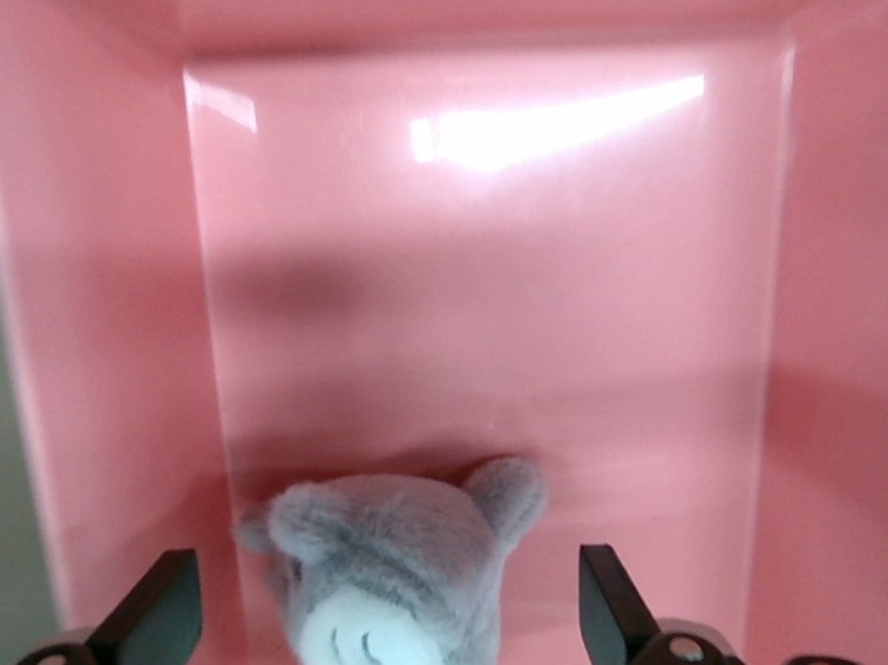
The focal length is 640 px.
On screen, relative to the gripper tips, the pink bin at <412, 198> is higher.
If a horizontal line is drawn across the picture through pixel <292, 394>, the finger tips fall below it.
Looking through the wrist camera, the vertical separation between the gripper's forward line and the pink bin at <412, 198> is 10 cm up.
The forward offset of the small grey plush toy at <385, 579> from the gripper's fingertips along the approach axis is 4 cm.
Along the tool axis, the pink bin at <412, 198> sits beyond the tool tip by 9 cm.
